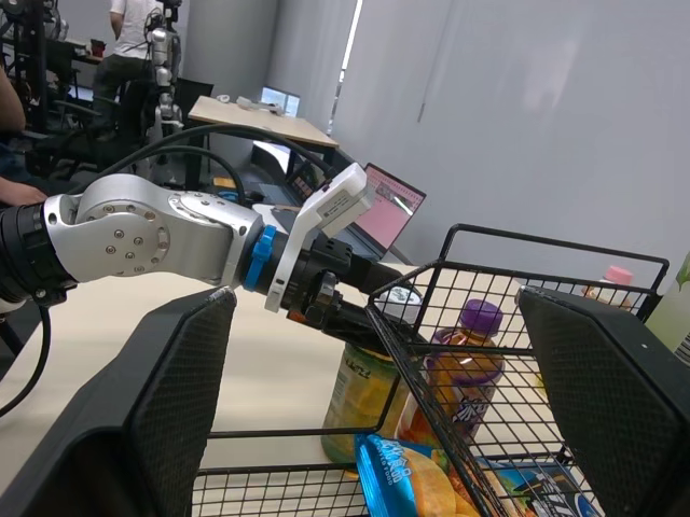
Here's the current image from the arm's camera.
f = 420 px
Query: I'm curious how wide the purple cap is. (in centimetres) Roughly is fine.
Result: 3 cm
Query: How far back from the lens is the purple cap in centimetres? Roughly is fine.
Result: 32 cm
